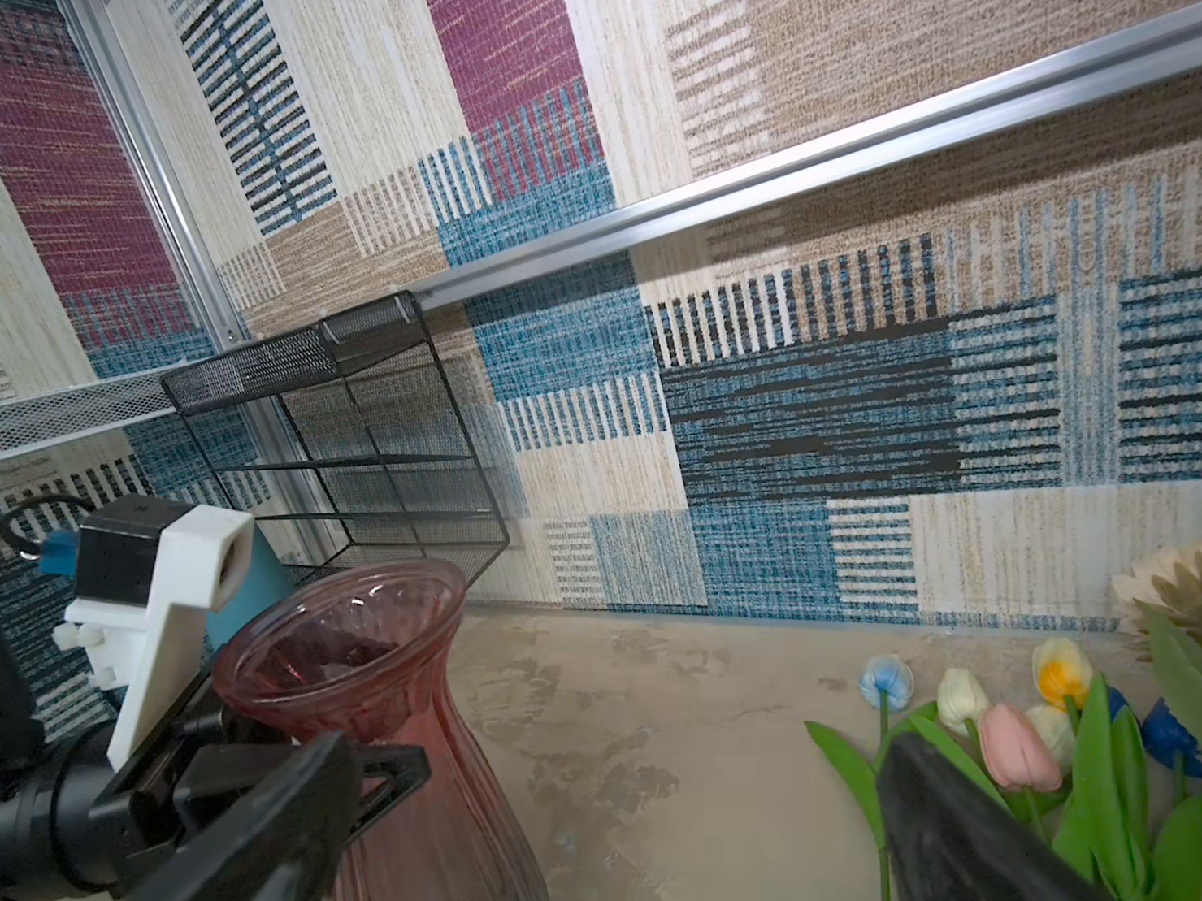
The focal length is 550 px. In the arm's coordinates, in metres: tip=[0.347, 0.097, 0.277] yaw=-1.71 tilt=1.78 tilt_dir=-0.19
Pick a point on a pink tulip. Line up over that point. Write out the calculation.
Pink tulip: at (1020, 763)
Where the gripper would land: below the picture
Error right in the picture: about 0.184 m
Error up in the picture: about 0.181 m
Picture right, in the arm's axes = (cos(yaw), sin(yaw)) = (cos(-1.71), sin(-1.71)) = (-0.139, -0.990)
Picture up, in the arm's axes = (-sin(yaw), cos(yaw)) = (0.990, -0.139)
Move = error right * picture right + error up * picture up = 0.184 * (-0.139, -0.990) + 0.181 * (0.990, -0.139) = (0.154, -0.207) m
New position = tip + move = (0.347, 0.097) + (0.154, -0.207) = (0.501, -0.110) m
Length of the move = sqrt(0.154^2 + (-0.207)^2) = 0.258 m
Already lined up (within 0.02 m)? 0.258 >= 0.02, so no
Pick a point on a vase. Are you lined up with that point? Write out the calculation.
Vase: at (424, 885)
Where the gripper would land: below the picture
Error right in the picture: about -0.122 m
Error up in the picture: about 0.114 m
Picture right, in the arm's axes = (cos(yaw), sin(yaw)) = (cos(-1.71), sin(-1.71)) = (-0.139, -0.990)
Picture up, in the arm's axes = (-sin(yaw), cos(yaw)) = (0.990, -0.139)
Move = error right * picture right + error up * picture up = -0.122 * (-0.139, -0.990) + 0.114 * (0.990, -0.139) = (0.130, 0.105) m
New position = tip + move = (0.347, 0.097) + (0.130, 0.105) = (0.477, 0.202) m
Length of the move = sqrt(0.130^2 + 0.105^2) = 0.167 m
Lined up (within 0.02 m)? 0.167 >= 0.02, so no
